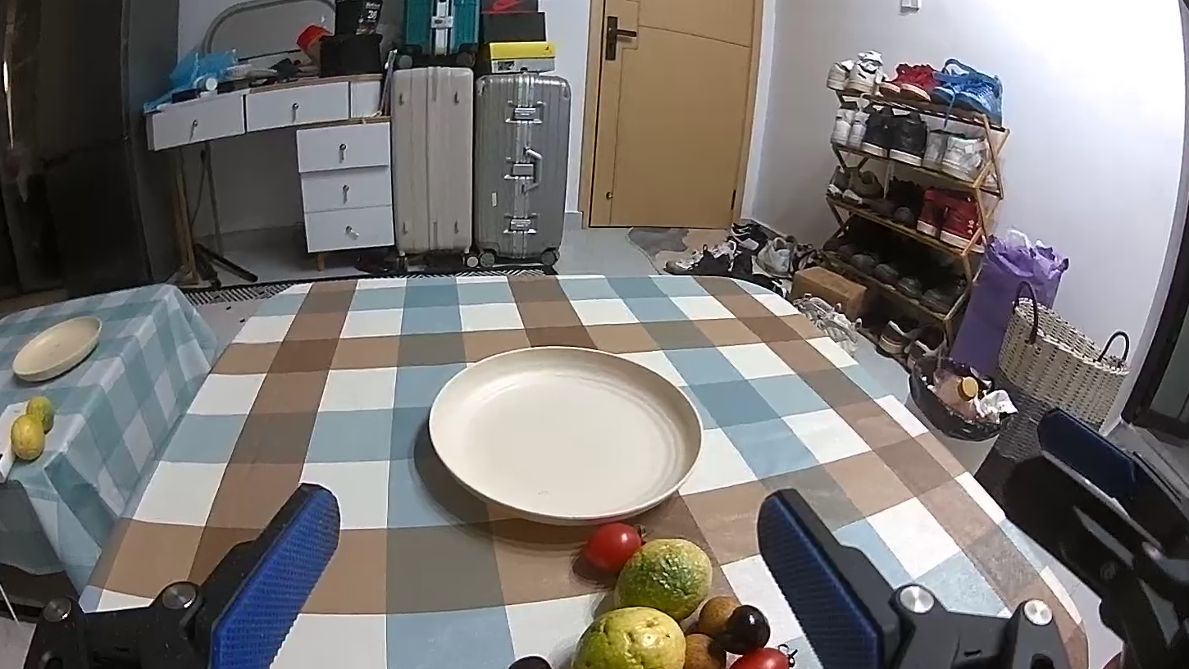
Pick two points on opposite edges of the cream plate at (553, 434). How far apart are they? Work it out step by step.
Actual size ≈ 19.5 cm
Edge pixels: (430, 435), (701, 435)
Size in the image = 701 - 430 = 271 px
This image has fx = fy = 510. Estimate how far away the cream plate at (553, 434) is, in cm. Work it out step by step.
Depth = focal length * actual size / size in the image = 510 * 19.5 / 271 = 36.7 cm
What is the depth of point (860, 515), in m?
0.304
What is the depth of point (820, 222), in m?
2.077
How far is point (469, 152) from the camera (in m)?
1.710
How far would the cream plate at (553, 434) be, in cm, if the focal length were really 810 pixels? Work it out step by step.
Depth = focal length * actual size / size in the image = 810 * 19.5 / 271 = 58.3 cm
